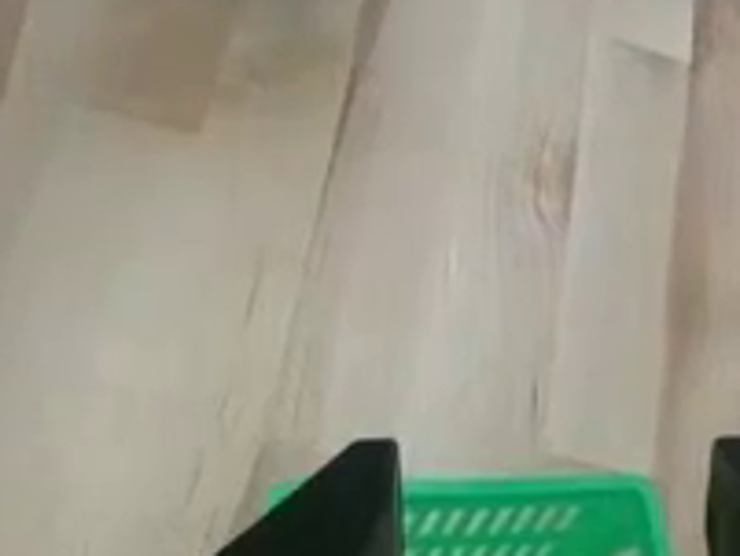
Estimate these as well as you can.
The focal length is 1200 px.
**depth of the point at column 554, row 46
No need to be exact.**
49 centimetres.

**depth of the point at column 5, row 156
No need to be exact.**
41 centimetres.

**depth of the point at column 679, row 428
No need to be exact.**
42 centimetres.

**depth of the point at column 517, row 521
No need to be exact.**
34 centimetres.

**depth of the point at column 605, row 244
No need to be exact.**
45 centimetres.

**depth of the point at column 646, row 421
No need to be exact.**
41 centimetres.

